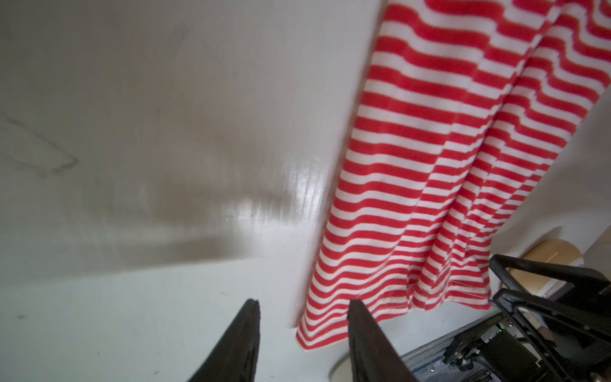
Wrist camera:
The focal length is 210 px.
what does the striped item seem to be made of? it looks like it's made of soft fabric.
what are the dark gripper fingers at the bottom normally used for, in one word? grasping
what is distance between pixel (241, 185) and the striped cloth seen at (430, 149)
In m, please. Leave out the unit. 0.093
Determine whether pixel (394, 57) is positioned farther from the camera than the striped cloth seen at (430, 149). no
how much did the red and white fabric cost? can't tell from the photo
